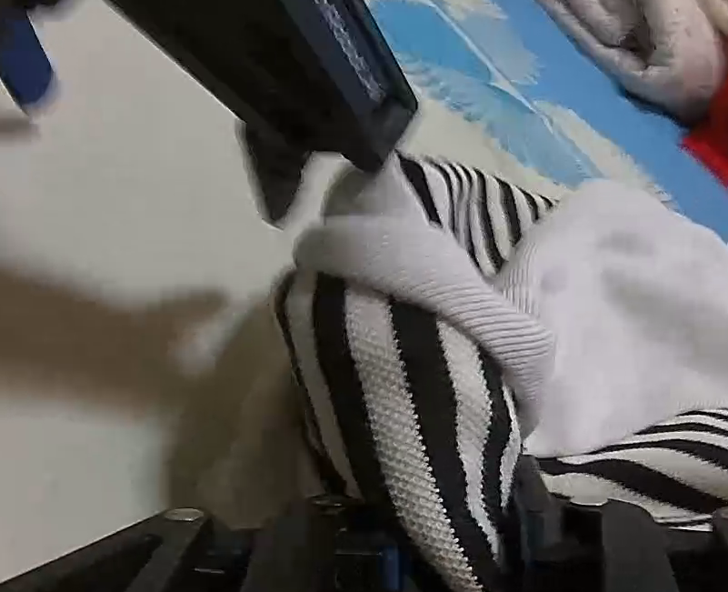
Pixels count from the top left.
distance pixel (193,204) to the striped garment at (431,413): 7 inches.
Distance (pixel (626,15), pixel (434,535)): 37 inches.
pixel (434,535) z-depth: 4 inches.
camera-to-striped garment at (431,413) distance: 4 inches.
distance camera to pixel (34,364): 7 inches.
